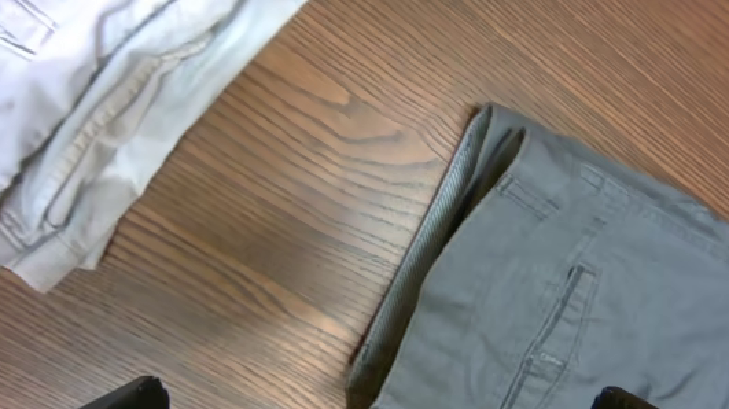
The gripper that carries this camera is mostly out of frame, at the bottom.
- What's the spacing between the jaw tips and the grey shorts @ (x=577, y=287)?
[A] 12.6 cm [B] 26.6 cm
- [B] 26.6 cm
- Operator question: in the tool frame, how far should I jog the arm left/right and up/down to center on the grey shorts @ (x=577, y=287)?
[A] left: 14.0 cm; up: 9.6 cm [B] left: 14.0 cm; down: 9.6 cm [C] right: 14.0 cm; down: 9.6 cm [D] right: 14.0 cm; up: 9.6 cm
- [C] right: 14.0 cm; down: 9.6 cm
